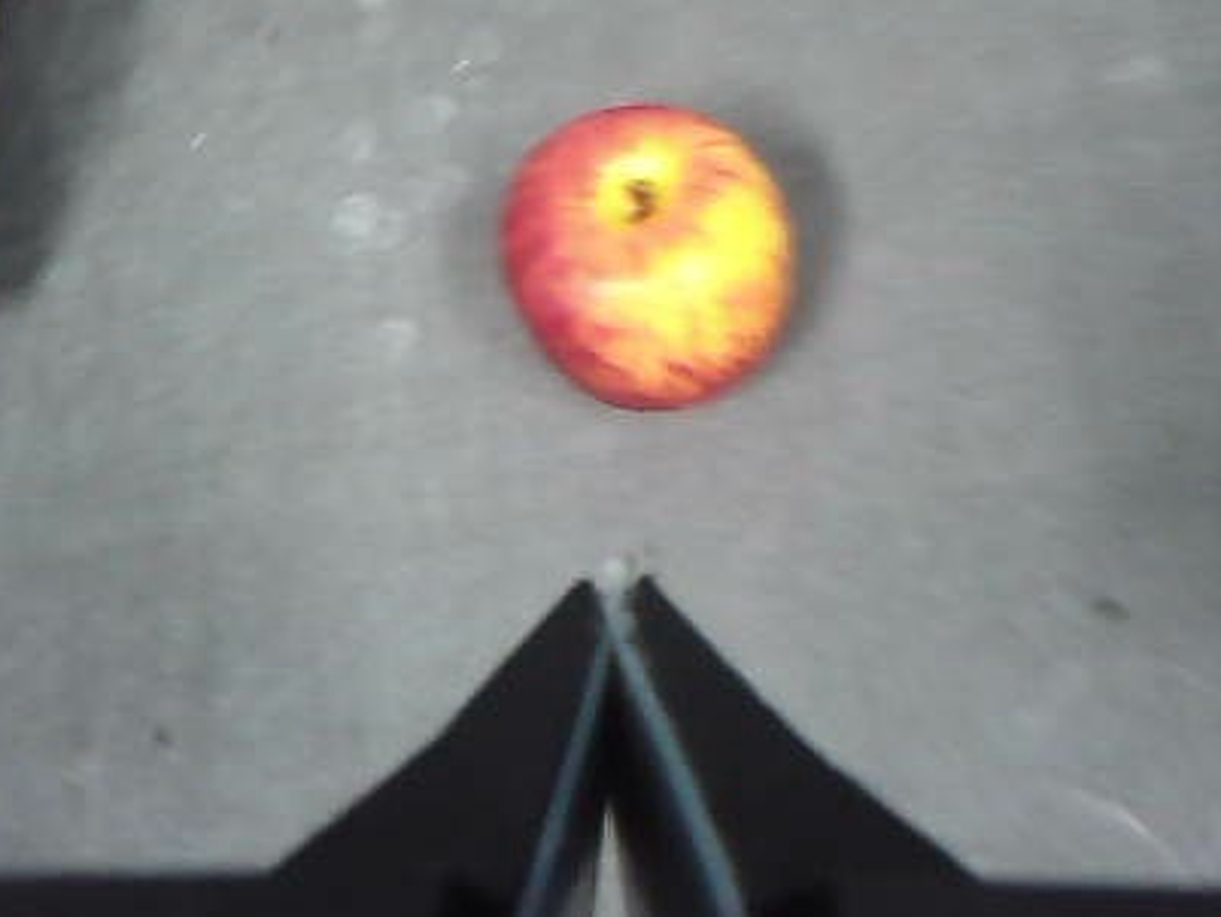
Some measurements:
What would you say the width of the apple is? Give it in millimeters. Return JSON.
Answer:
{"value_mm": 74}
